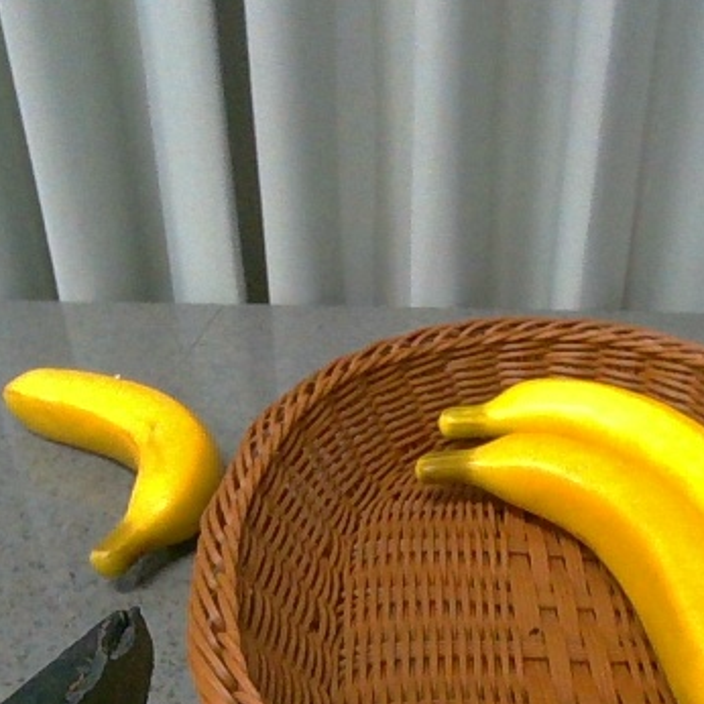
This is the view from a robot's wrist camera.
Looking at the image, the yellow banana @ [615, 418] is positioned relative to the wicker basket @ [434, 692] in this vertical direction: up.
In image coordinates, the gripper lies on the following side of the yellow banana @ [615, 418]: left.
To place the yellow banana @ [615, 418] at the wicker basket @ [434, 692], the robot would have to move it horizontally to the left in the image.
